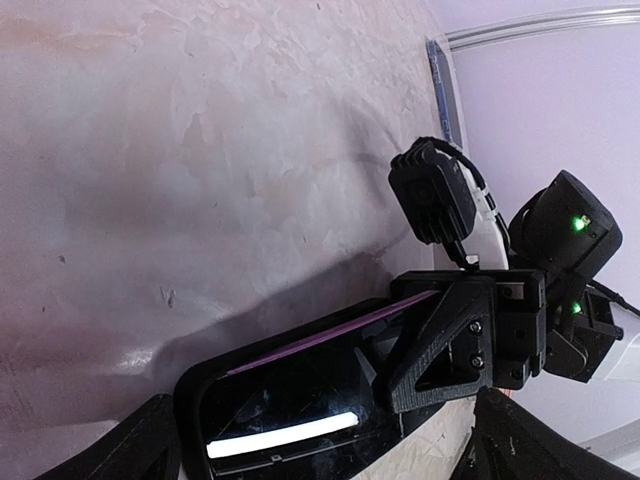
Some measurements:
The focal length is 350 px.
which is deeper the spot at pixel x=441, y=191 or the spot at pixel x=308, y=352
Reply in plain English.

I think the spot at pixel x=441, y=191.

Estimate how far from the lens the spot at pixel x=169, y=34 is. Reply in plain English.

10.4 centimeters or so.

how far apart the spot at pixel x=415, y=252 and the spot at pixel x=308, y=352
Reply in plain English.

Straight line: 18.7 centimeters.

